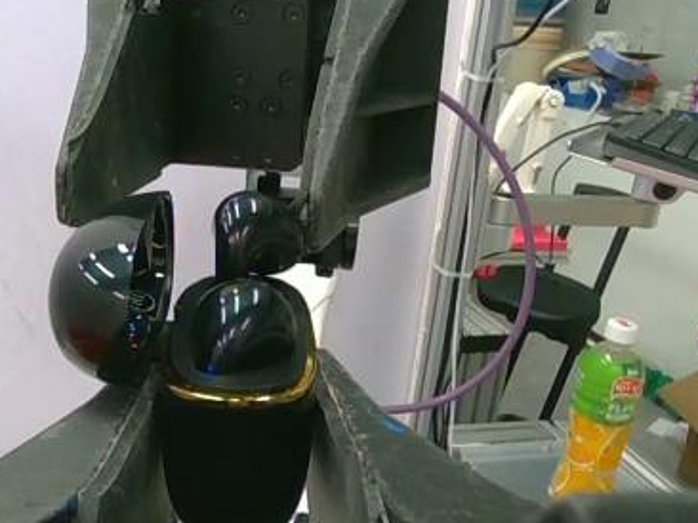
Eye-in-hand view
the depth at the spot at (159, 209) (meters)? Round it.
The range from the camera to the spot at (159, 209) is 0.13 m.
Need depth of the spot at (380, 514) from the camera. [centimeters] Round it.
From the lens, the spot at (380, 514) is about 7 cm away.
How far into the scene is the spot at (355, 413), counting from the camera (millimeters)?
Seen from the camera, the spot at (355, 413) lies at a depth of 105 mm.
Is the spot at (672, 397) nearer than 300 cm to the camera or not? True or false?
true
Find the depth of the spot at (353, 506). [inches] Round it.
The camera is separated from the spot at (353, 506) by 3 in.
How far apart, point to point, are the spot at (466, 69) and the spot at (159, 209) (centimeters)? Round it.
The estimated distance from the spot at (159, 209) to the spot at (466, 69) is 68 cm.
